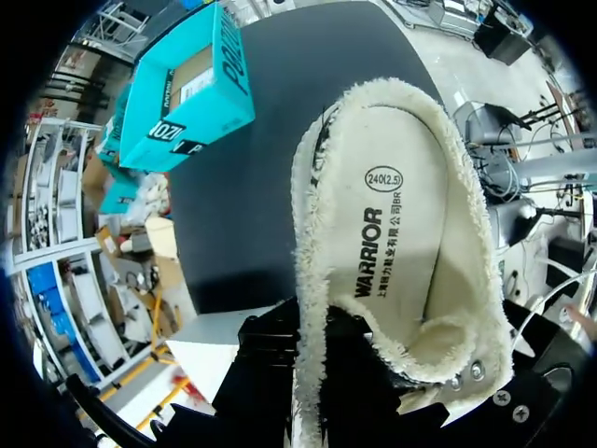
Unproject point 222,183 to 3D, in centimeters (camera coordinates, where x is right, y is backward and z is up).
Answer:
(-17.3, -38.7, 9.8)

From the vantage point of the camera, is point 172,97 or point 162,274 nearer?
point 172,97

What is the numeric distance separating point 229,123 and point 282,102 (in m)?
0.116

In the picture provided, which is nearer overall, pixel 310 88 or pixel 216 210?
pixel 310 88

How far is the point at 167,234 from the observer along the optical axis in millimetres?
1125

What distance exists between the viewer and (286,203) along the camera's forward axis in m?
0.364

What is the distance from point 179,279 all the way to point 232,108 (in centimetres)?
145.8

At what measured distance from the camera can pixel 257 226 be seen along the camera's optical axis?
380mm

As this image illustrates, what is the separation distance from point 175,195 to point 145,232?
127.4 cm

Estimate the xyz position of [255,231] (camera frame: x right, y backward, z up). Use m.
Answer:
(-0.096, -0.382, -0.003)

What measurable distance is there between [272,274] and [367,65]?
19.25 inches

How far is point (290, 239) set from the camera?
368 mm

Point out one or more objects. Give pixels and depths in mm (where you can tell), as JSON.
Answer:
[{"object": "white box", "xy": [214, 344], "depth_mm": 270}, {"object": "shoe", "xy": [401, 233]}]

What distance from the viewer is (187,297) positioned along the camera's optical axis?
1389mm

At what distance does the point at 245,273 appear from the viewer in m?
0.397

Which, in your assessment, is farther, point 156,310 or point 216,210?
point 156,310

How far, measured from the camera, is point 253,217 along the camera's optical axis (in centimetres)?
38.0

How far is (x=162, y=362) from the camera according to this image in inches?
45.31
